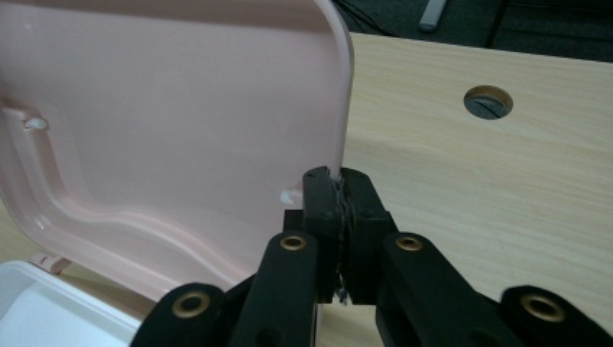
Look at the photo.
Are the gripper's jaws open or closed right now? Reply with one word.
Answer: Closed
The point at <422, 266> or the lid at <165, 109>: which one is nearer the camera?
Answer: the point at <422, 266>
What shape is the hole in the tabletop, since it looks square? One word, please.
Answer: Round
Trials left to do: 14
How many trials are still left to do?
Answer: 14 trials
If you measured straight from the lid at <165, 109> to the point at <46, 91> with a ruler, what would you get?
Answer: approximately 86 mm
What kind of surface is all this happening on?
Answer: It's on a table or desk with a light wood-grain top.
